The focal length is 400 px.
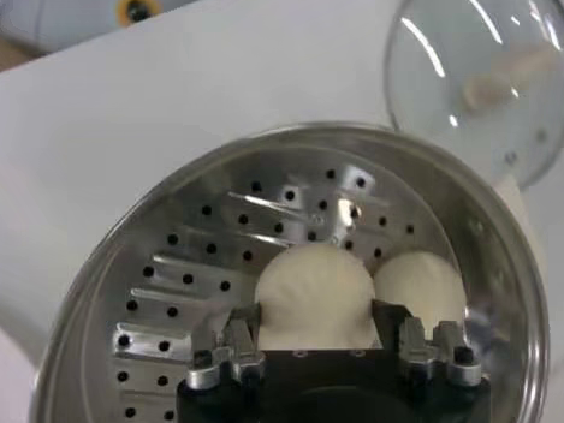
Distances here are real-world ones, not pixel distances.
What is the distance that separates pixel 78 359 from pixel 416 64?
1.426 ft

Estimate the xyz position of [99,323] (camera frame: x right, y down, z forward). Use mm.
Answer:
(-111, 68, 243)

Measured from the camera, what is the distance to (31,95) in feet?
1.177

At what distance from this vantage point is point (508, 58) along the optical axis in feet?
1.574

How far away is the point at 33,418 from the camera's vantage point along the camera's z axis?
18.5cm

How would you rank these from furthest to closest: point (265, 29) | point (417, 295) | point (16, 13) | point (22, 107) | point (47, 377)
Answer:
point (16, 13) → point (265, 29) → point (22, 107) → point (417, 295) → point (47, 377)

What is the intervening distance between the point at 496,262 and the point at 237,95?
28.2cm

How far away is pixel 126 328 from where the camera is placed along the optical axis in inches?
9.88

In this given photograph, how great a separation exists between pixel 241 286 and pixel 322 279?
2.65 inches

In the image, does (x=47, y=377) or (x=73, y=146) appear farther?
(x=73, y=146)

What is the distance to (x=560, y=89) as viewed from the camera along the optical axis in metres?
0.508

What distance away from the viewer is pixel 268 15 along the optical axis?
0.411 meters

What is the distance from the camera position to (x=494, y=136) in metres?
0.488

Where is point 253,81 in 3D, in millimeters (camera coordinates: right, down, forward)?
(-29, -132, 408)

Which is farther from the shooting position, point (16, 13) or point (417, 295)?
point (16, 13)

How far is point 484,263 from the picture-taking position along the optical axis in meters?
0.281

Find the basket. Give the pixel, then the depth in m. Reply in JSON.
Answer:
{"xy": [155, 307], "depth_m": 0.254}

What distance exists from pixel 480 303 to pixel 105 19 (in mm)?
864
